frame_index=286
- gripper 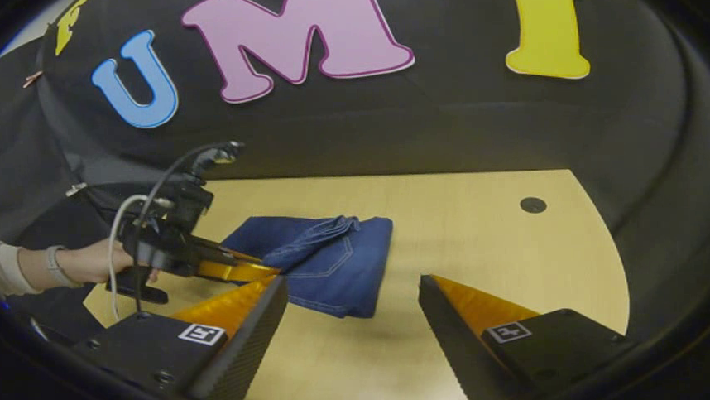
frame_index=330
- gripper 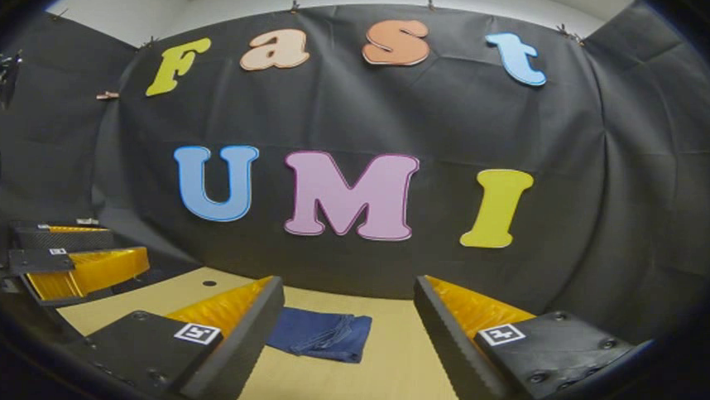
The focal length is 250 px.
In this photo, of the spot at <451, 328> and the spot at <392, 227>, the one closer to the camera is the spot at <451, 328>.
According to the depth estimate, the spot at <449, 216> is 61.5 cm from the camera.
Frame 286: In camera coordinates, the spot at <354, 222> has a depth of 39.9 cm.
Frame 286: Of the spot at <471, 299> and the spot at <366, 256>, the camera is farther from the spot at <366, 256>.
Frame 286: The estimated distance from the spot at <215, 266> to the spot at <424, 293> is 24.6 cm.
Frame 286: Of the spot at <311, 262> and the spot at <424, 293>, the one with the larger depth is the spot at <311, 262>.
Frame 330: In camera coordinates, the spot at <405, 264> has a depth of 67.6 cm.
